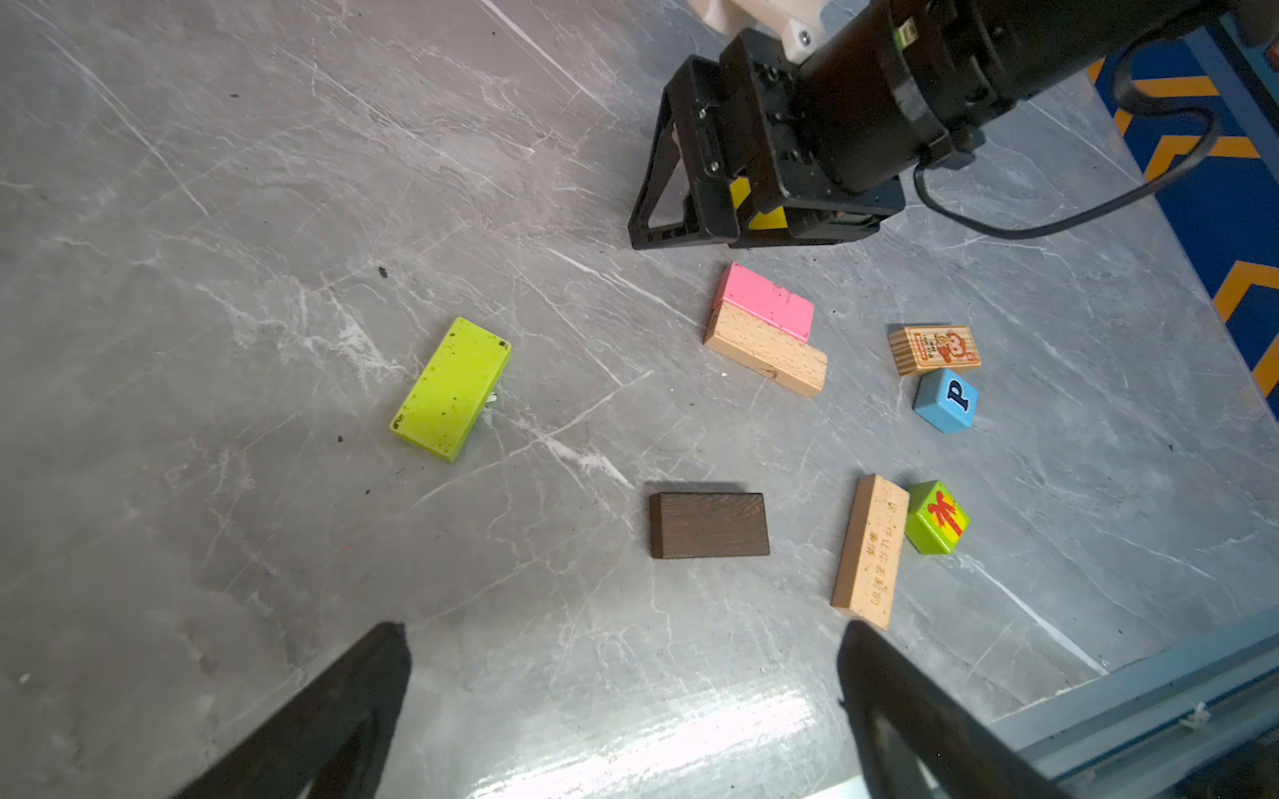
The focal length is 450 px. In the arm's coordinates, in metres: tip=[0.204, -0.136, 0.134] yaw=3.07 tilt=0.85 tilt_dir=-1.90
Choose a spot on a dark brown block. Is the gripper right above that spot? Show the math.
Dark brown block: pixel (709, 525)
Where the gripper would land: (543, 606)
Error right in the image: about 0.079 m
Error up in the image: about 0.034 m
Image right, in the arm's axes = (cos(yaw), sin(yaw)) = (cos(3.07), sin(3.07)) = (-0.997, 0.072)
Image up, in the arm's axes = (-sin(yaw), cos(yaw)) = (-0.072, -0.997)
Move = error right * image right + error up * image up = 0.079 * (-0.997, 0.072) + 0.034 * (-0.072, -0.997) = (-0.081, -0.028) m
Target = tip + move = (0.204, -0.136) + (-0.081, -0.028) = (0.123, -0.164) m
Distance to move = sqrt((-0.081)^2 + (-0.028)^2) = 0.086 m
Lined up (within 0.02 m)? 0.086 >= 0.02, so no
